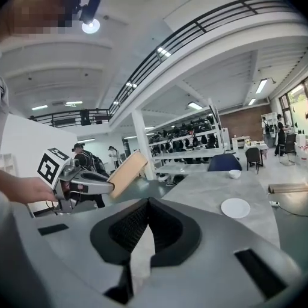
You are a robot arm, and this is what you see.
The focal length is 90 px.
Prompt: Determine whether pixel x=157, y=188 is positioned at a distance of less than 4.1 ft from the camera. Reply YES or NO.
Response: NO.

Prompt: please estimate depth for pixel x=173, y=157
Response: About 7.7 ft.

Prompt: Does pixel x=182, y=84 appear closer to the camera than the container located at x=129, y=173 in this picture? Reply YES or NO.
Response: NO.

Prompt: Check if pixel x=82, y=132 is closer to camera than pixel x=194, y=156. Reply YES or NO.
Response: NO.

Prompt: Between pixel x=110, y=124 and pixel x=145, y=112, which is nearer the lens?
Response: Pixel x=145, y=112.

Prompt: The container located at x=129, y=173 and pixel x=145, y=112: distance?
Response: About 12.9 ft.

